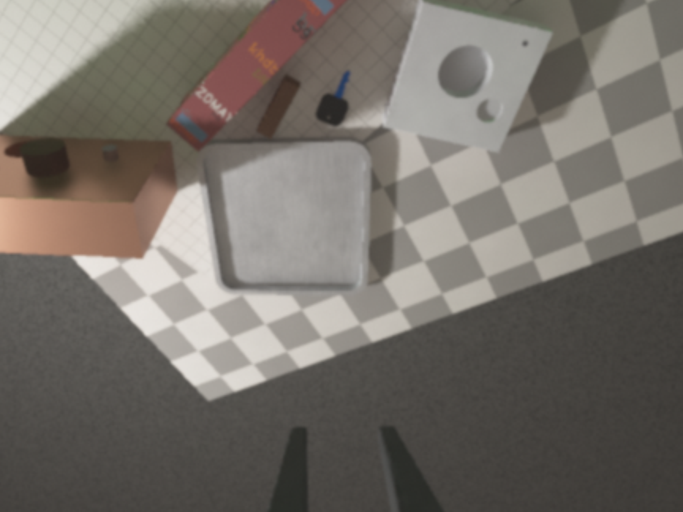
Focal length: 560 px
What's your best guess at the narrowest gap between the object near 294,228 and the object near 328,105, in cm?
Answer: 1.2 cm
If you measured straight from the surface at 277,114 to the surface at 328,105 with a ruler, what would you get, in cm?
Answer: 4.7 cm
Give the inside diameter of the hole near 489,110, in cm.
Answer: 2.1 cm
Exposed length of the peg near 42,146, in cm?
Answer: 2.1 cm
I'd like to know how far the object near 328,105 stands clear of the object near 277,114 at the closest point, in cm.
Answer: 2.3 cm
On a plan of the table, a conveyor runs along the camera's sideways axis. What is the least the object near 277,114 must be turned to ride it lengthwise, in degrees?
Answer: 59 degrees
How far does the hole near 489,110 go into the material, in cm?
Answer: 0.4 cm
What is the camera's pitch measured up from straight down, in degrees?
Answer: 35 degrees
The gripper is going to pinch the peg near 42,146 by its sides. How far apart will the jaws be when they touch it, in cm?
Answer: 3.7 cm
